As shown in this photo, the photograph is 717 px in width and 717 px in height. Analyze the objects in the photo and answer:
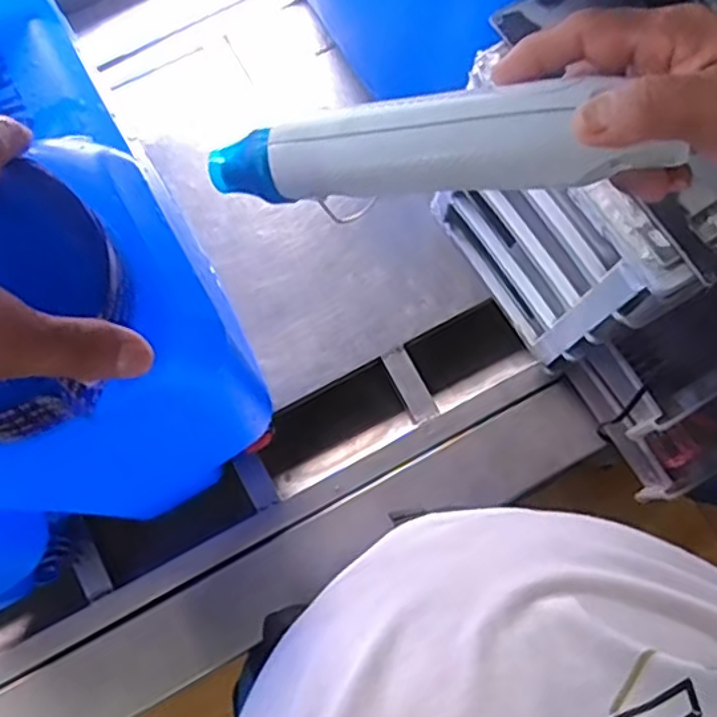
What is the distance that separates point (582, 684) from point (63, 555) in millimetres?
498

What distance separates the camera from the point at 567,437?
0.711m

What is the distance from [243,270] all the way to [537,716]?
0.569 meters

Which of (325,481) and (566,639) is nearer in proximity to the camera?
(566,639)

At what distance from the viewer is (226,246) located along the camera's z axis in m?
0.763

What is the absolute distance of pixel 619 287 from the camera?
51.9cm

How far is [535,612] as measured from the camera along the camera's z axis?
30.2 centimetres

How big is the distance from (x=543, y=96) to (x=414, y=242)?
45.8cm

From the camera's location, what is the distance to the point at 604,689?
267 mm

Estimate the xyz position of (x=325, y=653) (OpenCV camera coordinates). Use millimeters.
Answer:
(-15, 135, 338)

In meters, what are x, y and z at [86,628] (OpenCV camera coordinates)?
(-0.241, 0.240, 0.656)

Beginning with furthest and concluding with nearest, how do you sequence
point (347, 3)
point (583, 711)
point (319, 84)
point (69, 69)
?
point (319, 84) → point (347, 3) → point (69, 69) → point (583, 711)

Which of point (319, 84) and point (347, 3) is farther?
point (319, 84)

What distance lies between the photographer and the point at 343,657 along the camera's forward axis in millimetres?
326

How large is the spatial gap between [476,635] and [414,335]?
460 millimetres

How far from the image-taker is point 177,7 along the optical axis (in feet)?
2.972

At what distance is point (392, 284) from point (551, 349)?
17.3cm

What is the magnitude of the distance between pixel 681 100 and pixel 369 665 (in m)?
0.252

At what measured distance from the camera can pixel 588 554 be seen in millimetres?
336

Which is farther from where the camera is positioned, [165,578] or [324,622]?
[165,578]

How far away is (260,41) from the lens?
0.836m

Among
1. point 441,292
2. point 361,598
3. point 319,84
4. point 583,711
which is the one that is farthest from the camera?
point 319,84

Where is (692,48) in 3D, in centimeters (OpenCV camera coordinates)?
(12.7, -11.8, 28.1)
